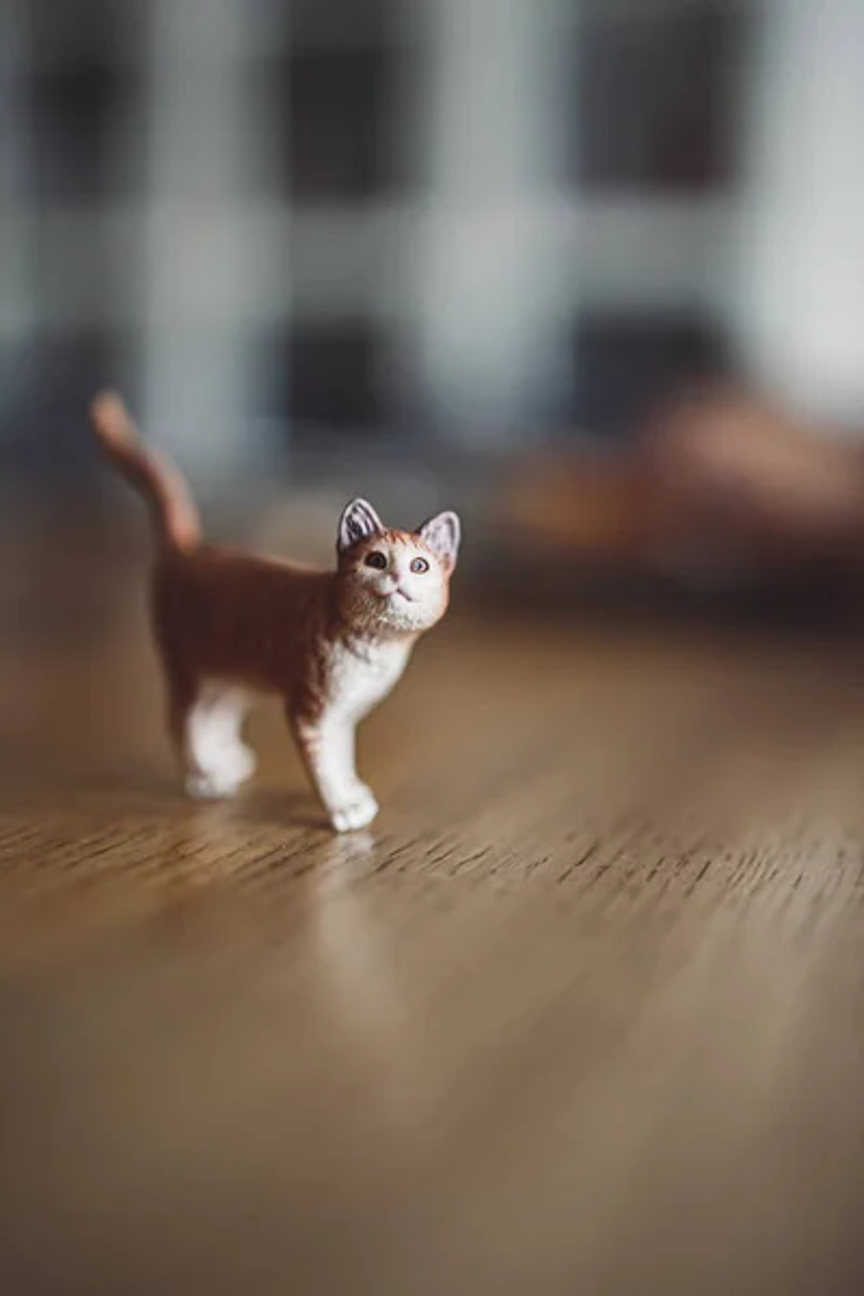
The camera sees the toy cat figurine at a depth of 10.5 in.
